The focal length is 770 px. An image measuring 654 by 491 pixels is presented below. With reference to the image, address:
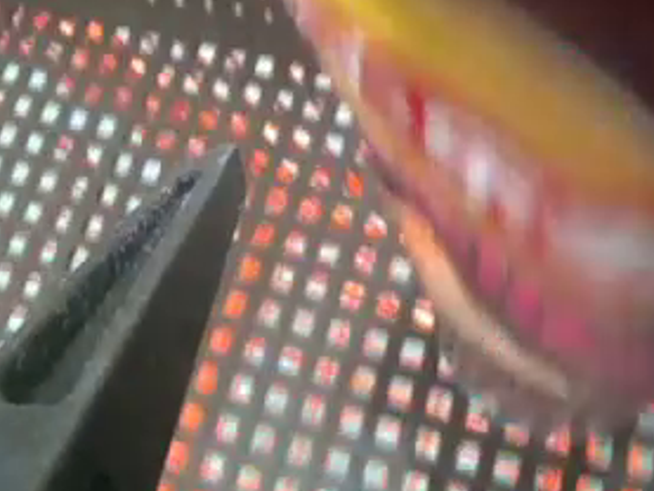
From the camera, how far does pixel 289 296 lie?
232 mm

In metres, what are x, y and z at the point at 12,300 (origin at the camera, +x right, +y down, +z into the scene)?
(-0.092, 0.016, 0.253)

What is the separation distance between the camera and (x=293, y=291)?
0.232 meters

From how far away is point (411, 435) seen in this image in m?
0.211

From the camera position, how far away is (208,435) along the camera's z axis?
0.227 meters

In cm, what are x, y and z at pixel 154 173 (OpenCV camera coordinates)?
(-5.2, -2.3, 25.5)

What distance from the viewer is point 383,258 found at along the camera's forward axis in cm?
22.8

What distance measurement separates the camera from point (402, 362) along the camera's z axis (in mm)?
218

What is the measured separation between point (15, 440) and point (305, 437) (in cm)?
14.3

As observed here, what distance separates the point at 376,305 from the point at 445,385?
1.19 inches

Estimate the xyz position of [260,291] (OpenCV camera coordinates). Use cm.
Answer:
(-1.8, 1.3, 23.5)

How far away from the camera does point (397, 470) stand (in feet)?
0.687

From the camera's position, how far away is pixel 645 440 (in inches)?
7.65

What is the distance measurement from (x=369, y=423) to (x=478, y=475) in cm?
3.3

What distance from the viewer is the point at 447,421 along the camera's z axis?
21.0 cm

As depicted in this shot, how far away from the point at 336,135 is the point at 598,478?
126mm
